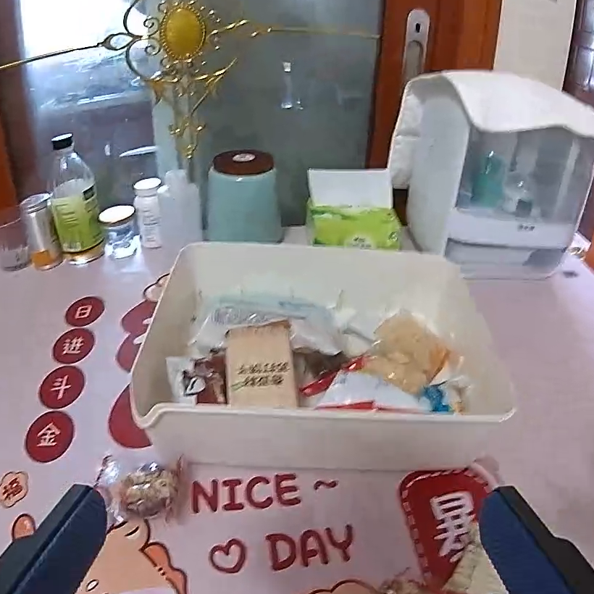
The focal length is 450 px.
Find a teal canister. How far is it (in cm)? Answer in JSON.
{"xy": [244, 199], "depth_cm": 57.4}
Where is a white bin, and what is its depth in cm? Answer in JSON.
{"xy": [327, 434], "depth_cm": 33.5}
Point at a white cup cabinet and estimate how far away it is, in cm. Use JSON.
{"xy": [508, 192], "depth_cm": 52.9}
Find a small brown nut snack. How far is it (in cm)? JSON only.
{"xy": [146, 487], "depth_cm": 32.8}
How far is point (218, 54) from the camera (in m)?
0.527
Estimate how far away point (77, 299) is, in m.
0.552
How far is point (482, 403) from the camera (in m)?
0.381
